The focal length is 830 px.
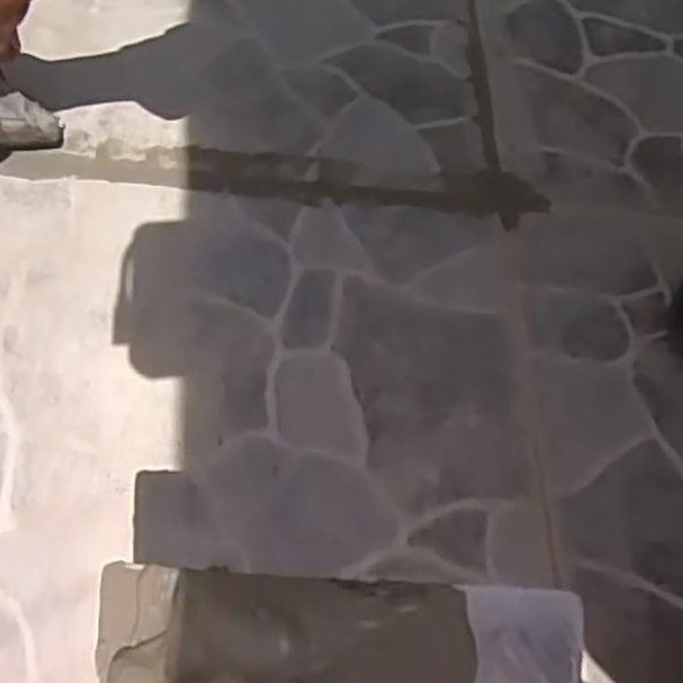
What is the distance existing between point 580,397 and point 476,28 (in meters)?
0.325

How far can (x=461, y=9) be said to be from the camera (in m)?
0.696

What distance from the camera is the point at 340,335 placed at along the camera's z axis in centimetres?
53.8

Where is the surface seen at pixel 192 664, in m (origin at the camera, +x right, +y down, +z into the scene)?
(-0.046, 0.098, 0.255)

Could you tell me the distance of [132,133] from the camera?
1.882 feet

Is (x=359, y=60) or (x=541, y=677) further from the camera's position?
(x=359, y=60)

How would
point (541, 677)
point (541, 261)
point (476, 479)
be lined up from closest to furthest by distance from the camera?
point (541, 677), point (476, 479), point (541, 261)

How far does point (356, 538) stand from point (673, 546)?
7.26 inches

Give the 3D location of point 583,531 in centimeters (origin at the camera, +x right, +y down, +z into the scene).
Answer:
(13.4, 10.8, 50.7)

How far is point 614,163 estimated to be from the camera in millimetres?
654

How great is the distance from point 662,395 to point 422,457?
0.168m

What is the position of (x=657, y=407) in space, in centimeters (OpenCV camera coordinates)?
(19.4, 4.0, 55.9)

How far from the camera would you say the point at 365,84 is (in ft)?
2.097

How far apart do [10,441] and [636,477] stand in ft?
1.211

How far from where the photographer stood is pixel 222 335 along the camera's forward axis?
52.4 centimetres

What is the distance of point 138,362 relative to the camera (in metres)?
0.502

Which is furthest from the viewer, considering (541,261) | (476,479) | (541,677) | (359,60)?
(359,60)

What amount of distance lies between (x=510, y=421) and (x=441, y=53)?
0.315 metres

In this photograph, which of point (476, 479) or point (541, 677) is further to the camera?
point (476, 479)

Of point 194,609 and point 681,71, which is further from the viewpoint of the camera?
point 681,71

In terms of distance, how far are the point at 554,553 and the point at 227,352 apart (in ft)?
0.722

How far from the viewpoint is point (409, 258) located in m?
0.576

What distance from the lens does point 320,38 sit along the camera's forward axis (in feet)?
2.139
